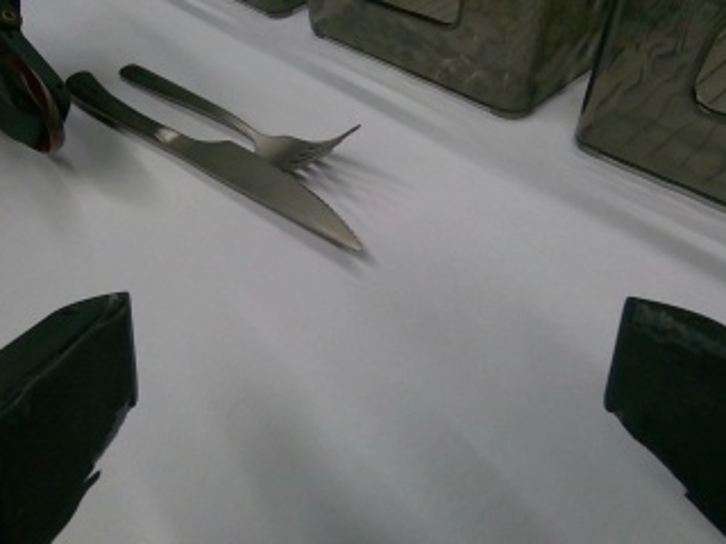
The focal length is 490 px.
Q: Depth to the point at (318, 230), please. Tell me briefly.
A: Somewhere near 18.0 cm.
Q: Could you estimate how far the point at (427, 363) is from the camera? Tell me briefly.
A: 14.7 cm or so.
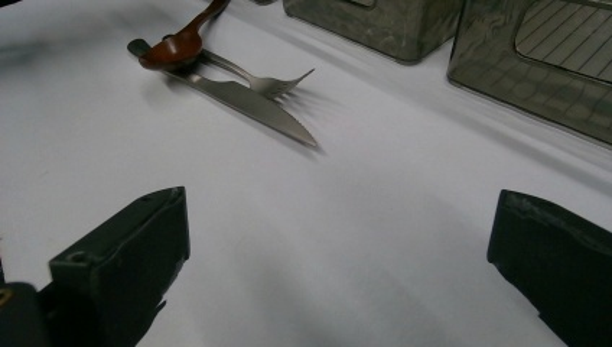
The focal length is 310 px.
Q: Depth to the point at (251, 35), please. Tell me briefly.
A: Somewhere near 27.6 cm.
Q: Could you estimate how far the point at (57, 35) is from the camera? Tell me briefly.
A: 33.8 cm or so.
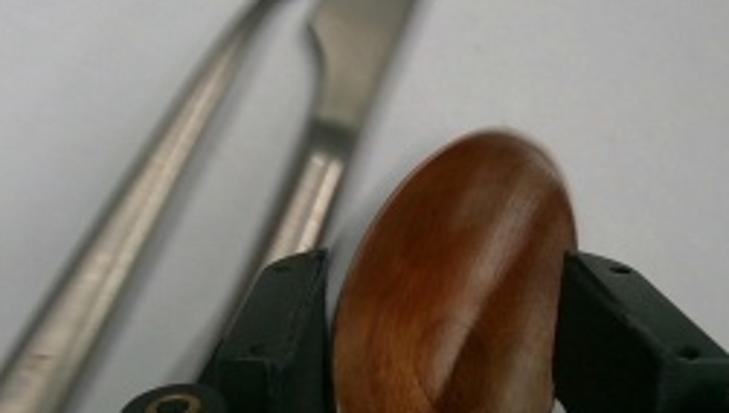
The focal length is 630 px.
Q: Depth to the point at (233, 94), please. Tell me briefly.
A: Somewhere near 13.8 cm.
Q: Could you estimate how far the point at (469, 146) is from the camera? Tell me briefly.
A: 11.6 cm or so.
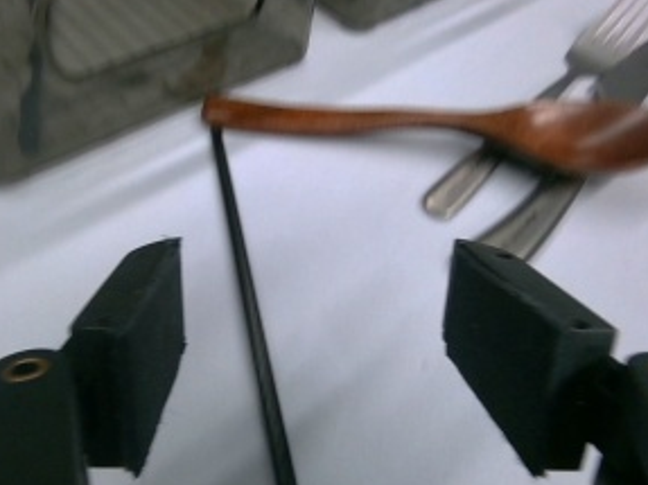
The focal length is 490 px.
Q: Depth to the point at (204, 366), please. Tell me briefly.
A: Somewhere near 14.3 cm.
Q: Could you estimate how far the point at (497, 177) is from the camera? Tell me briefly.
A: 20.7 cm or so.
